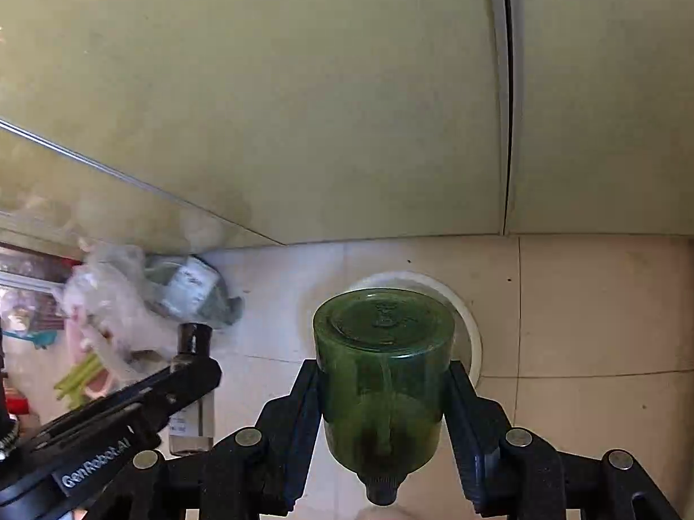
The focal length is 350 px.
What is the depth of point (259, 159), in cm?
29.7
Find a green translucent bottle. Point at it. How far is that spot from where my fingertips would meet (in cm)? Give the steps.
Where the fingertips would meet: pixel (382, 382), depth: about 12.9 cm
Green translucent bottle: pixel (383, 364), depth: about 9.5 cm
Ahead = object depth - fingertip depth = 9.5 - 12.9 = -3.4 cm
Right of the fingertips: about 0.0 cm
Down from the fingertips: about -1.5 cm
Straight-line distance = sqrt(ahead^2 + right^2 + down^2) = sqrt((-3.4)^2 + 0.0^2 + (-1.5)^2) = 3.7 cm
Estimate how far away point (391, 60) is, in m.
0.17
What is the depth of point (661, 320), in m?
0.40
